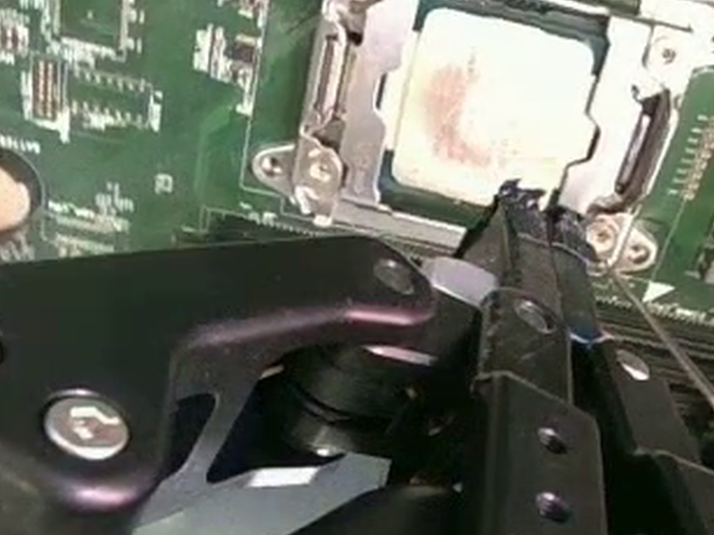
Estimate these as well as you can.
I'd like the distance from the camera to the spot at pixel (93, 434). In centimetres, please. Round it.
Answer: roughly 7 centimetres
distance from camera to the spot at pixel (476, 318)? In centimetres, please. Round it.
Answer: roughly 12 centimetres
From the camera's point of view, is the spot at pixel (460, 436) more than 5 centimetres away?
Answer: yep
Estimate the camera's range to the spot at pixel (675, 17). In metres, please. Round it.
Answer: roughly 0.20 metres
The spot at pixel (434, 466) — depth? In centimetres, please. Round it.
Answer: roughly 10 centimetres
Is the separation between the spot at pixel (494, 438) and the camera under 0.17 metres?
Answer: yep
